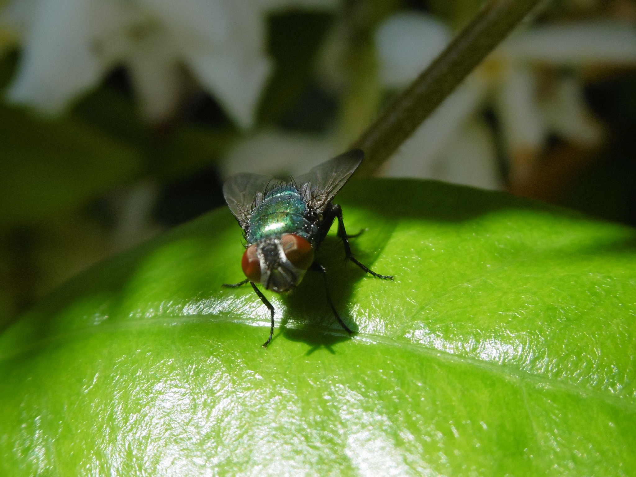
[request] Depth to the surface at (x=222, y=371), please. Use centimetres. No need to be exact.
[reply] It's about 4 centimetres away.
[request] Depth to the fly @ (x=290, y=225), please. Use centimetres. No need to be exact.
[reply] It's about 5 centimetres away.
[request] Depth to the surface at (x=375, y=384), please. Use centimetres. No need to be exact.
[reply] It's about 4 centimetres away.
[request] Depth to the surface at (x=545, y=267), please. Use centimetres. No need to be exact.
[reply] It's about 4 centimetres away.
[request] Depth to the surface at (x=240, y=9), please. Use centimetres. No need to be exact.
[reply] It's about 6 centimetres away.
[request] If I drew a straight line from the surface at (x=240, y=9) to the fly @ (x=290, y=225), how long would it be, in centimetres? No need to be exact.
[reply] Around 2 centimetres.
